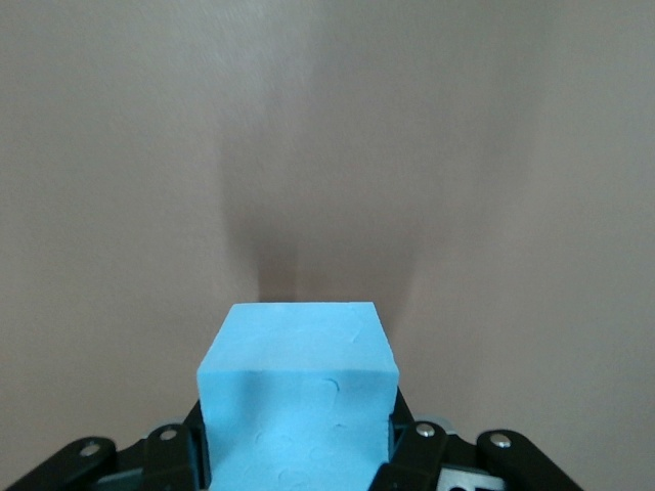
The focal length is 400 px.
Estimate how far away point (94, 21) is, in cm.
17.1
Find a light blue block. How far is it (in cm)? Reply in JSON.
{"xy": [299, 377], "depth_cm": 11.6}
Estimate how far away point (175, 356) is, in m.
0.21
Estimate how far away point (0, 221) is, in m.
0.19
